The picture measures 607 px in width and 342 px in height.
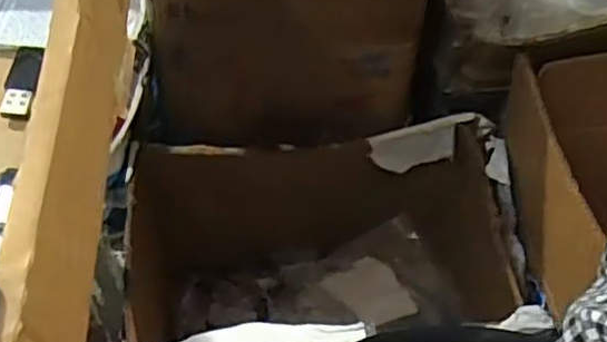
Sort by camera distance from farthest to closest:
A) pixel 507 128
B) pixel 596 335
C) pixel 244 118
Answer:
pixel 244 118 → pixel 507 128 → pixel 596 335

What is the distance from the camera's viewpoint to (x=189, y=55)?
32.85 inches

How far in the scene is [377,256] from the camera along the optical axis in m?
0.88

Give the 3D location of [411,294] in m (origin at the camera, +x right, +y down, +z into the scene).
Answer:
(0.137, 0.157, 0.880)

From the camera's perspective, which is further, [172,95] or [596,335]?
[172,95]

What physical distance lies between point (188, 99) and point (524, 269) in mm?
449

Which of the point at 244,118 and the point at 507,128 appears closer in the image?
the point at 507,128

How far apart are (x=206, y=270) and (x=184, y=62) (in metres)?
0.33

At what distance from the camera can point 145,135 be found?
0.92 m

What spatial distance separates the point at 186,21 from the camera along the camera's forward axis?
788 mm

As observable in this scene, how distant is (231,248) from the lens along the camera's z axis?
1.00m

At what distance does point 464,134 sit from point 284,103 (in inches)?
8.93

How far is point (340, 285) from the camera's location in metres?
0.92

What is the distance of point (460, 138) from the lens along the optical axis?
2.881ft

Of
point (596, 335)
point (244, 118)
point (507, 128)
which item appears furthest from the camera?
point (244, 118)

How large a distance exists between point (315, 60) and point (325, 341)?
32.9 centimetres

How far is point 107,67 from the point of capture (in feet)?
1.12

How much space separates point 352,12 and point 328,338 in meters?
0.34

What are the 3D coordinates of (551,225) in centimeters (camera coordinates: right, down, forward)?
(25.5, 5.7, 71.4)

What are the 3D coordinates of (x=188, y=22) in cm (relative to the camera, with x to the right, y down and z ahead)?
(-12.1, -15.6, 78.9)

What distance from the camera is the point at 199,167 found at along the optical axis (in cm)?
85.5

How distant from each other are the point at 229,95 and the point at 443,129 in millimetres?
264
